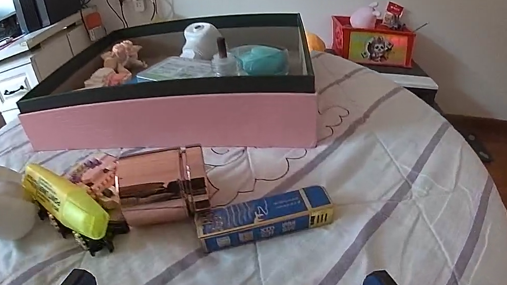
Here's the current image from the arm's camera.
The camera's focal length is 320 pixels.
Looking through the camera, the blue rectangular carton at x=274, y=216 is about 0.17 metres away.
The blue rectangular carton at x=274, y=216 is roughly 0.02 metres across.
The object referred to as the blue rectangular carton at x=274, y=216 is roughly 0.08 metres long.
